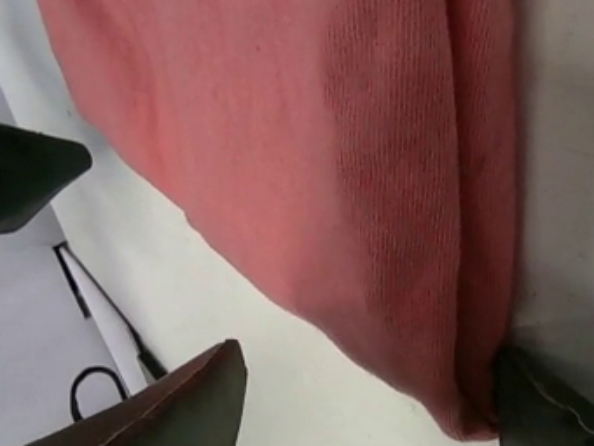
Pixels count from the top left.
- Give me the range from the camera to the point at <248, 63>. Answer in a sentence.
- The camera sees the point at <248, 63> at a depth of 5.6 inches.
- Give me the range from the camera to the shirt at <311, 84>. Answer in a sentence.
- The camera sees the shirt at <311, 84> at a depth of 4.7 inches.
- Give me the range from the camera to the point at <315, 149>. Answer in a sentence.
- The camera sees the point at <315, 149> at a depth of 4.9 inches.
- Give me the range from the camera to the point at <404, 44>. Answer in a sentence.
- The camera sees the point at <404, 44> at a depth of 4.0 inches.
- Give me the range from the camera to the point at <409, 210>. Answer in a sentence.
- The camera sees the point at <409, 210> at a depth of 4.5 inches.
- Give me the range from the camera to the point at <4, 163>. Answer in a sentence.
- The camera sees the point at <4, 163> at a depth of 15.1 inches.
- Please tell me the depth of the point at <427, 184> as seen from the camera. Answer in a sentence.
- Looking through the camera, the point at <427, 184> is about 4.4 inches away.
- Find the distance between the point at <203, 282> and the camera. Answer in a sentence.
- The camera's distance to the point at <203, 282> comes out to 13.1 inches.
